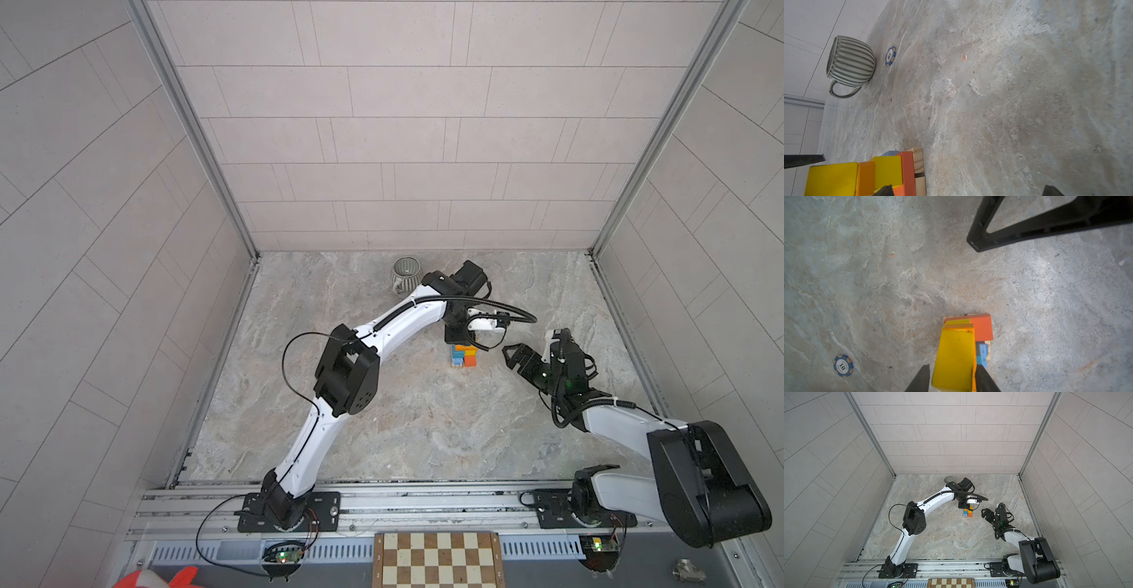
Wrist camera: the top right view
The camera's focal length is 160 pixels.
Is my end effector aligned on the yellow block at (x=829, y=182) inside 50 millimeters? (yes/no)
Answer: No
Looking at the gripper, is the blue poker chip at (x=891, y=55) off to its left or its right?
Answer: Left
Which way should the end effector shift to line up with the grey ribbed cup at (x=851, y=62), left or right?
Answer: Left
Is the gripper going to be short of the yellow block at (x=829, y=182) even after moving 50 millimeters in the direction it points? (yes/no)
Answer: No
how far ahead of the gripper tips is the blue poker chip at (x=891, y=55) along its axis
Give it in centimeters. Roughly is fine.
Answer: 27 centimeters
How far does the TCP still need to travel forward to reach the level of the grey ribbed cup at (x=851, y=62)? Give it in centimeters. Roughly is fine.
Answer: 27 centimeters
